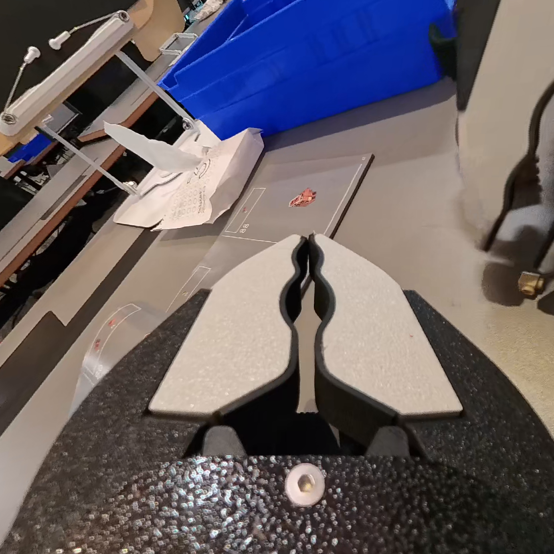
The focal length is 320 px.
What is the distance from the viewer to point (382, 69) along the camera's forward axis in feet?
0.853

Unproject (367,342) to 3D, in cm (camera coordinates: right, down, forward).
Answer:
(2.2, 1.5, 7.7)

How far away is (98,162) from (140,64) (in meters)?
0.902

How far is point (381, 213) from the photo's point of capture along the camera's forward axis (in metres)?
0.212

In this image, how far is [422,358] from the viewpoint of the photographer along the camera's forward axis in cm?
7.1

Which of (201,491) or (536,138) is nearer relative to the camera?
(201,491)

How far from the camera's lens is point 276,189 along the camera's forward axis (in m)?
0.299

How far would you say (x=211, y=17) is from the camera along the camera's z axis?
6.483 feet

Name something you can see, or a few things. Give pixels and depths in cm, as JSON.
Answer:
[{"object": "dark printed mat", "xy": [300, 180], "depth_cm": 28.6}, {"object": "small brass fitting", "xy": [530, 283], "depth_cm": 13.0}]

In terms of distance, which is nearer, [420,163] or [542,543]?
[542,543]

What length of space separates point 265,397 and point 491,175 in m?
0.109

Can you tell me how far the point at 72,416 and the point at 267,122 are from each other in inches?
14.03

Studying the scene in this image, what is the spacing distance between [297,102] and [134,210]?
28.3 cm

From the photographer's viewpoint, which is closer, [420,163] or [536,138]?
[536,138]

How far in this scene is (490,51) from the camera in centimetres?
9.5

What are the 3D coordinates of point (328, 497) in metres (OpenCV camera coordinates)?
(0.008, 0.032, 0.048)

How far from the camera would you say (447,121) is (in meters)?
0.223

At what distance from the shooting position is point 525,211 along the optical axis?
0.154 metres
